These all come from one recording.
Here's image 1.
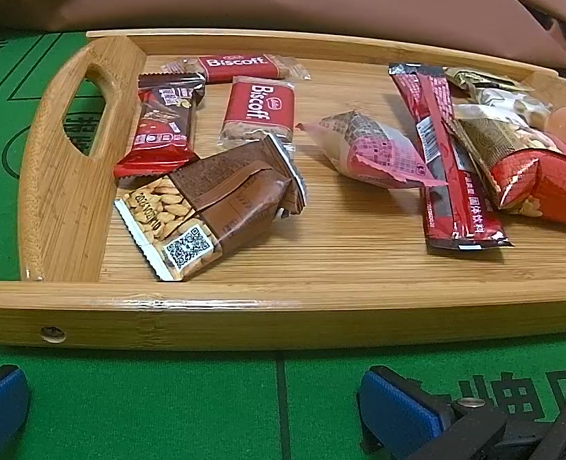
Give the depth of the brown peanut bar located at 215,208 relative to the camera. roughly 19 cm
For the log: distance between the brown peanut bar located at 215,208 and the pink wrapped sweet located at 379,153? roughly 7 cm
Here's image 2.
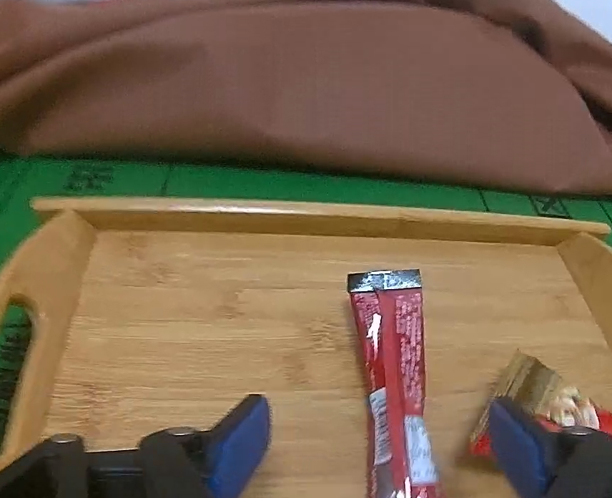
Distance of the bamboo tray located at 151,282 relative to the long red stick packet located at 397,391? roughly 14 cm
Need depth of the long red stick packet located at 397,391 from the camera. roughly 21 cm
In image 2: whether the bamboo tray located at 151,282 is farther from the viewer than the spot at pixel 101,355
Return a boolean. true
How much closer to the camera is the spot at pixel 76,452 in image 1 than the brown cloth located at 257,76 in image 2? 24 cm
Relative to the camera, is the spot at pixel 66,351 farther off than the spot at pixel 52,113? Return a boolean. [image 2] false
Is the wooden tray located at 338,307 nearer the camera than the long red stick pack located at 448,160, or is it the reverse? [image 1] the wooden tray
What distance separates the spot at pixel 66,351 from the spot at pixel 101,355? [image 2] roughly 2 cm
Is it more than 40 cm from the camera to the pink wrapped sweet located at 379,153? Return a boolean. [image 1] false
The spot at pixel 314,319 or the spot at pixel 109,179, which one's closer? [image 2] the spot at pixel 314,319
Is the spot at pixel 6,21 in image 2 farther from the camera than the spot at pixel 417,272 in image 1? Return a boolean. true
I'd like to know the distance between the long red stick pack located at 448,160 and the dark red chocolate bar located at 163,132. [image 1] roughly 13 cm
